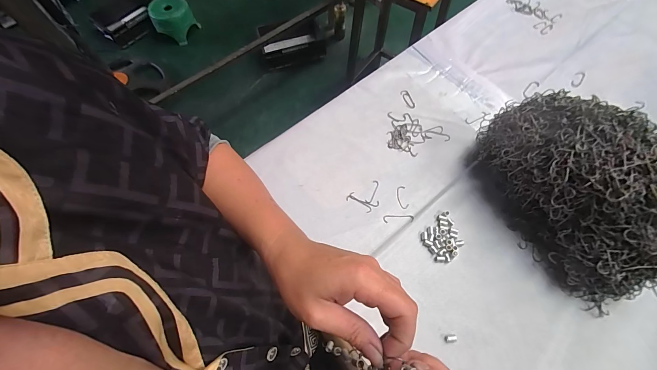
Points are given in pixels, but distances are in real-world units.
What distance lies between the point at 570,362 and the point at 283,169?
466 millimetres

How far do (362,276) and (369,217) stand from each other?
25.7 centimetres

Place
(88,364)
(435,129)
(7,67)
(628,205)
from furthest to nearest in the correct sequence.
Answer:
(435,129) → (628,205) → (88,364) → (7,67)

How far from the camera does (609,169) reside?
0.341 m

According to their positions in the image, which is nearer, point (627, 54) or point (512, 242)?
point (512, 242)

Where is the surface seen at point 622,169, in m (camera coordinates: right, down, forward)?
(0.333, -0.017, 0.338)

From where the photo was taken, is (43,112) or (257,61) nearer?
(43,112)

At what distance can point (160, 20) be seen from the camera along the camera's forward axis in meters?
1.726

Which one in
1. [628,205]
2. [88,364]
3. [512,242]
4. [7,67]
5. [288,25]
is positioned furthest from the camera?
[288,25]

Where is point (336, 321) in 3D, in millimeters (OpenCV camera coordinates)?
(5, 97, 212)

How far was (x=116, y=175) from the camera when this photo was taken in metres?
0.186

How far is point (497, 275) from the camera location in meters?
0.419

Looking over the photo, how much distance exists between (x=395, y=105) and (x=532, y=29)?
1.250ft

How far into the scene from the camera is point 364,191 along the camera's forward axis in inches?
18.60

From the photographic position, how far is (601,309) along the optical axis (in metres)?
0.396

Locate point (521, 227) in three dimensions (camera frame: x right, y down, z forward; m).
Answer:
(0.285, 0.062, 0.441)

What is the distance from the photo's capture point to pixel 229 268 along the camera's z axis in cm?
27.4

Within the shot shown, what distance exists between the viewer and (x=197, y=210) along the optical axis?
0.787ft

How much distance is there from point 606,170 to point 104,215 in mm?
483

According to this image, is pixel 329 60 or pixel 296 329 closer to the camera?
pixel 296 329

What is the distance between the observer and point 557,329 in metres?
0.391

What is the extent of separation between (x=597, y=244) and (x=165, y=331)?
1.531 feet

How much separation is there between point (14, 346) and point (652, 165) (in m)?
0.563
